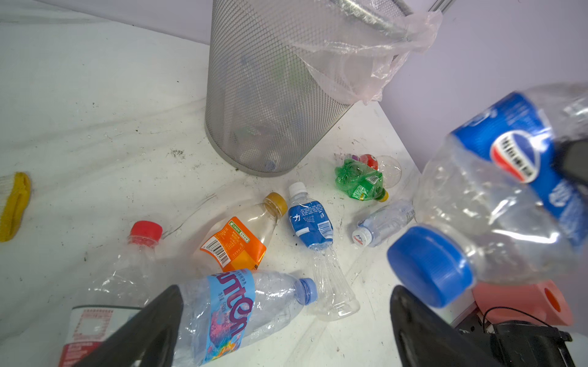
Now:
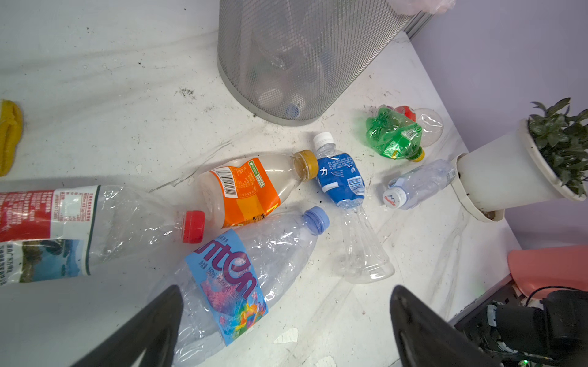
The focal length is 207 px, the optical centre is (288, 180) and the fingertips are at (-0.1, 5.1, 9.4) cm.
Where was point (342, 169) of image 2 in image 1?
[313, 215]
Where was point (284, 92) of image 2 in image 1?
[262, 151]
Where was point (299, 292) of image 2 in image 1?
[277, 333]
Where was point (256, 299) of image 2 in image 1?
[237, 339]
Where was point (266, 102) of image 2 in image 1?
[247, 160]
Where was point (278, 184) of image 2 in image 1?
[259, 232]
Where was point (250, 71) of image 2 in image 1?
[232, 137]
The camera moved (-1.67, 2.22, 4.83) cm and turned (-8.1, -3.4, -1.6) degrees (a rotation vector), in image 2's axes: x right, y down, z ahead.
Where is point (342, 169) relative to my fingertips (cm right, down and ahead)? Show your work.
Same point in image 1: (313, 215)
Lens distortion: small
Without the rotation = (313, 215) rotated by (8.1, 3.4, 1.6) degrees = (325, 186)
Parallax in x = 325 - 342 = -17 px
Pixels from centre = 325 - 288 = 37 px
Depth = (focal length * move right - pixels from centre * move ahead) / parallax = (207 * (-1.67) - 37 * 4.83) / (-17) = (-345.69 - 178.71) / (-17) = -524.4 / (-17) = 30.8 cm
Right of the camera = (x - centre x) * depth / focal length = (342 - 288) * 30.8 / 207 = 8.0 cm
Down from the camera = (y - centre y) * depth / focal length = (169 - 180) * 30.8 / 207 = -1.6 cm
From the fingertips = (right, down, depth) - fingertips = (8.0, -1.6, 30.8) - (-0.1, 5.1, 9.4) = (8.1, -6.7, 21.4) cm
Would closing now pinch that exact spot? no
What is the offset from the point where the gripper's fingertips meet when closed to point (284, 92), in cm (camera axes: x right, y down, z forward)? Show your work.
Same point in image 1: (262, 151)
Lens distortion: small, but non-square pixels can throw off triangulation
Depth ≈ 28.1 cm
Right of the camera ≈ -0.5 cm
Down from the camera ≈ -11.1 cm
From the fingertips = (right, down, depth) - fingertips = (-0.5, -11.1, 28.1) - (-0.1, 5.1, 9.4) = (-0.4, -16.2, 18.7) cm
Would closing now pinch that exact spot? no
